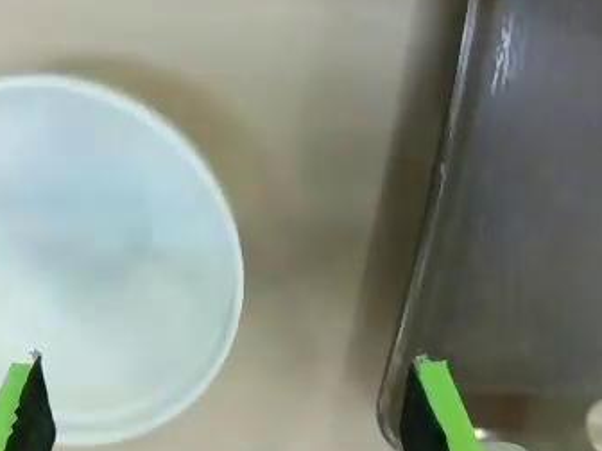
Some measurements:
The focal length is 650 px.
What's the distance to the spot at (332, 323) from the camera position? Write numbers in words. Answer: Twenty-four centimetres.
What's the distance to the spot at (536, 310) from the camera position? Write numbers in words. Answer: Twenty-four centimetres.
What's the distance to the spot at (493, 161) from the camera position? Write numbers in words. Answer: Twenty-two centimetres.
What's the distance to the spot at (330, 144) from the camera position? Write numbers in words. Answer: Twenty-one centimetres.
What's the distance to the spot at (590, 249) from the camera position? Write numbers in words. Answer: Twenty-three centimetres.
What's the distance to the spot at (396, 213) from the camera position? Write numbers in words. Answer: Twenty-three centimetres.
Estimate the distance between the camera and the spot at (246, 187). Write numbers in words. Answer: Twenty-two centimetres.
